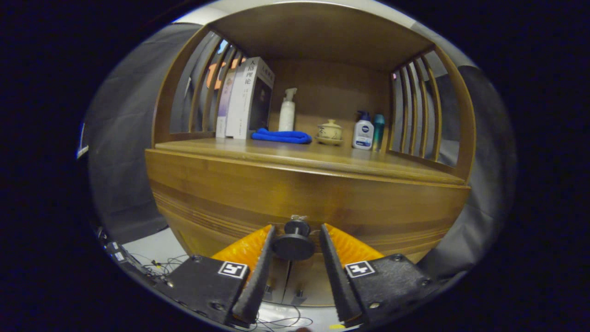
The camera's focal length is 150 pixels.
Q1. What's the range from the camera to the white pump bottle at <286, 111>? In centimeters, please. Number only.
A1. 42.0

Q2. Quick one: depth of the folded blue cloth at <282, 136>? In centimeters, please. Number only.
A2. 34.6

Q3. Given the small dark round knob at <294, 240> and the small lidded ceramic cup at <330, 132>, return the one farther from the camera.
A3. small lidded ceramic cup

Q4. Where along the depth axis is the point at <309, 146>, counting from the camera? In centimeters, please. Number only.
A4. 31.0

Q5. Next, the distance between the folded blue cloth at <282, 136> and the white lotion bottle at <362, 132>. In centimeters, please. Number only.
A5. 25.3

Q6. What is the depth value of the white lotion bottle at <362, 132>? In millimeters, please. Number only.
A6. 421

